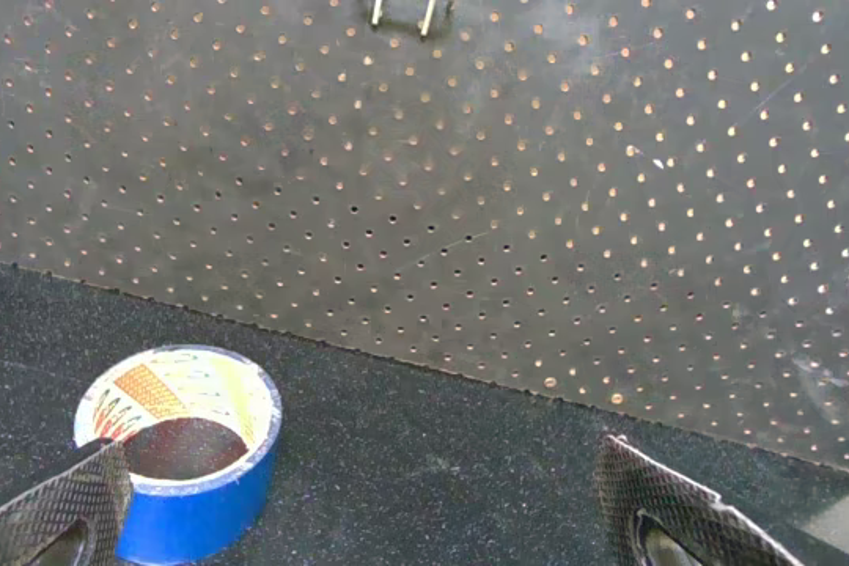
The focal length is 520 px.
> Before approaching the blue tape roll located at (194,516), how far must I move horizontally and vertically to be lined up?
Left 0.070 meters / down 0.106 meters.
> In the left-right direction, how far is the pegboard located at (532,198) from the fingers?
Right 0.102 meters.
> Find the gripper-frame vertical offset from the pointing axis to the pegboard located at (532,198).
Down 0.031 meters.
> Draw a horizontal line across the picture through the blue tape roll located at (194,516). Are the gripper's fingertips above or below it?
Above.
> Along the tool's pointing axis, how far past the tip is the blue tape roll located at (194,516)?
~0.064 meters.
